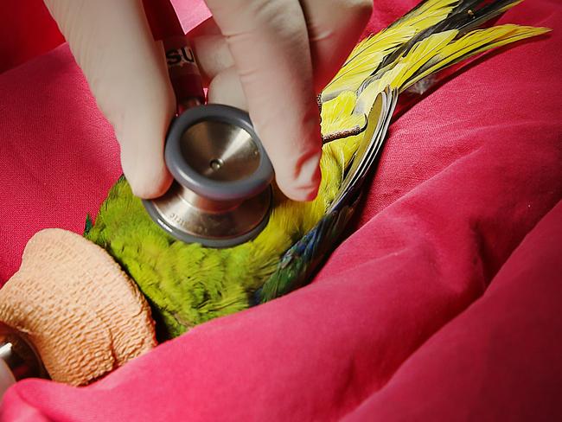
is the stethoscope at pixel (210, 164) thinner than 0.07 metres across
Yes or no?
yes
Please tell me the depth of the stethoscope at pixel (210, 164) as seen from the camera. Use m. Leave out the unit.
0.232
